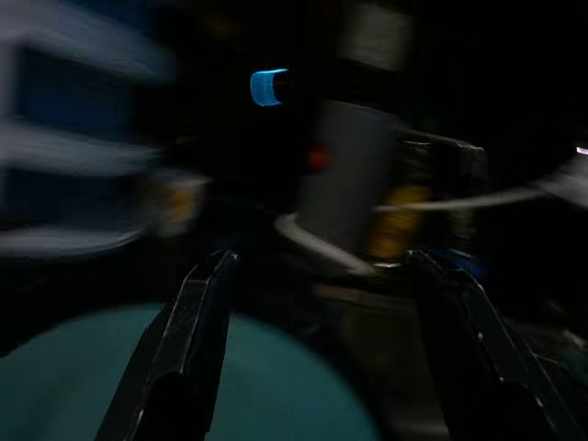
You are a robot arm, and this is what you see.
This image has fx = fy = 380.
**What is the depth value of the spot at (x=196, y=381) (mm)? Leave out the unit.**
69

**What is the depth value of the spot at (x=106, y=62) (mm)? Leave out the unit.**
354

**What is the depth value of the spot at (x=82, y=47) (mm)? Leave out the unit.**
335

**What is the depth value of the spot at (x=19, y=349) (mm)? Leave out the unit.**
219

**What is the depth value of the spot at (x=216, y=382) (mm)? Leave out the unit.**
81

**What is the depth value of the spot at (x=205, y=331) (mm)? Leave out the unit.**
74

